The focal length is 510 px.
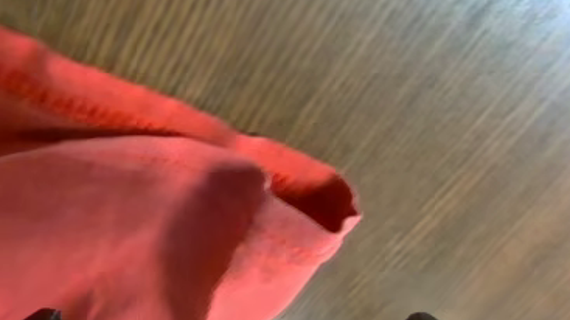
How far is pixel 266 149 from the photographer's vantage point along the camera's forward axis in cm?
13.7

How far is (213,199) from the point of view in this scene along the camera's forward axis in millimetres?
138

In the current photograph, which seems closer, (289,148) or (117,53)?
(117,53)

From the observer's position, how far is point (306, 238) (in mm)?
132

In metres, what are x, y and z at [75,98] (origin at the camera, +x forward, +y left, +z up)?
(0.116, 0.050, 0.015)

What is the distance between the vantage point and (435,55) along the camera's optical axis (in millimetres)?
135

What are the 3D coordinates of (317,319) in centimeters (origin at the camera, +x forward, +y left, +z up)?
(18.4, -1.1, -5.7)

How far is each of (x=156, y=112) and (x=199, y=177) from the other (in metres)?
0.023

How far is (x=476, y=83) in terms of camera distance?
0.143 m

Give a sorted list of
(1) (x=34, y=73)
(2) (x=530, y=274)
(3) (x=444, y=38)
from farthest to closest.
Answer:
1. (2) (x=530, y=274)
2. (3) (x=444, y=38)
3. (1) (x=34, y=73)

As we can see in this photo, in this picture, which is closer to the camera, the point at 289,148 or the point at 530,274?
the point at 289,148

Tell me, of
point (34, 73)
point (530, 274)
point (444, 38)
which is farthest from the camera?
point (530, 274)

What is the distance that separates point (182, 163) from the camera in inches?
5.25

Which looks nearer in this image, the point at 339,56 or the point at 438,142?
the point at 339,56

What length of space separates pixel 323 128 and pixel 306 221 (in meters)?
0.026

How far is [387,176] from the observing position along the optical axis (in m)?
0.155

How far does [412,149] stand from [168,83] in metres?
0.073

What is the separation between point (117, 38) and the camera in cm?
11.2

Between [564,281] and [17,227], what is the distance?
7.76 inches

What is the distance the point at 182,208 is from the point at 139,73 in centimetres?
4.2

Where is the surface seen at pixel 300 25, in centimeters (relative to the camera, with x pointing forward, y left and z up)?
(12.1, -0.3, 3.2)

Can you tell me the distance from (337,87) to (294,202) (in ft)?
0.117

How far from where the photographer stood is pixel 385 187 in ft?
0.514
